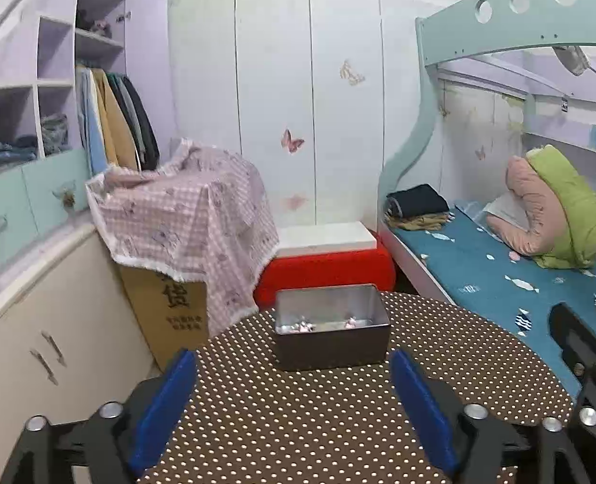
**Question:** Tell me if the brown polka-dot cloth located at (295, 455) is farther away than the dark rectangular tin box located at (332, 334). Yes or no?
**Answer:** no

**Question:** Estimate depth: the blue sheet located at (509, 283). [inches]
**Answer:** 39.0 inches

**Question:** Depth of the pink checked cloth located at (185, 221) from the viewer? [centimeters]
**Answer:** 89.8 centimeters

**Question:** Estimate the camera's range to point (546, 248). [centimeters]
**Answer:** 106.6 centimeters

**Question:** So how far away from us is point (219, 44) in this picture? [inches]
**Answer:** 51.9 inches

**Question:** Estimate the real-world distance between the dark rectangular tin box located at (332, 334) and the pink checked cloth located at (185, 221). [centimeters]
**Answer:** 71.0 centimeters

